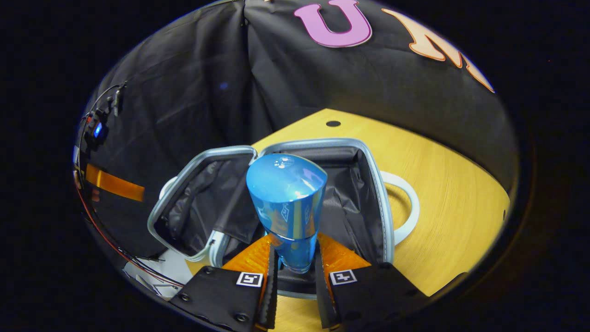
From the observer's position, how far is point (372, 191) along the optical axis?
20.4 centimetres

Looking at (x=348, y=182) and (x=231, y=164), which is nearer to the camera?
(x=348, y=182)

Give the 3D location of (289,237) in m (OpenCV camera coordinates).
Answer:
(-0.003, 0.044, 0.073)

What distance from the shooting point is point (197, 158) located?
0.378m

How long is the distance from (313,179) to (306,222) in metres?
0.025

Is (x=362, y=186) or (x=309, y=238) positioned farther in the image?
(x=362, y=186)

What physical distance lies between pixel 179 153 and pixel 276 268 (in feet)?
3.218

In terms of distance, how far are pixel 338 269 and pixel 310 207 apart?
5.9 centimetres

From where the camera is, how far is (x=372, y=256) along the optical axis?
14.0 cm

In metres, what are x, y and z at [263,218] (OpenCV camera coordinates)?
(-0.017, 0.031, 0.072)

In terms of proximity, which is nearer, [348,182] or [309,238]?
[309,238]

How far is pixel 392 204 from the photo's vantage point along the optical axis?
0.240m

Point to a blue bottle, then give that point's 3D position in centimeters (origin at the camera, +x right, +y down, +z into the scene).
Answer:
(287, 203), at (-0.3, 1.7, 5.7)

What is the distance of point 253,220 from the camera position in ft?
0.728

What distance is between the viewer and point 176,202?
10.46 inches

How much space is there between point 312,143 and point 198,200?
0.290m

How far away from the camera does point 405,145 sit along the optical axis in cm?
36.4

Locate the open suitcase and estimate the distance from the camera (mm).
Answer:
(368, 184), 226 mm

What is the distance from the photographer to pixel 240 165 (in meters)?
0.348
